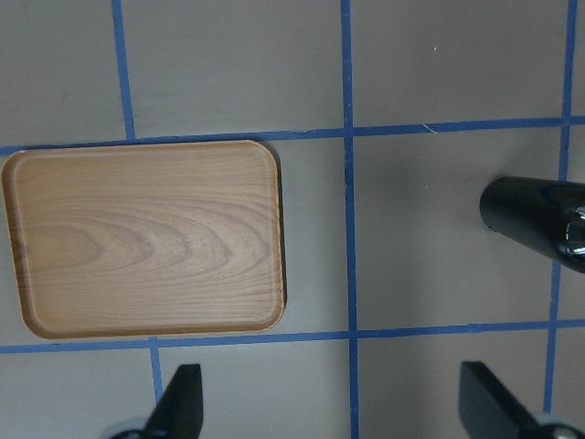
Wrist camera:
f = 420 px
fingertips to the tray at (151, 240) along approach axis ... 0.333 meters
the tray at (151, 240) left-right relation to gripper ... left
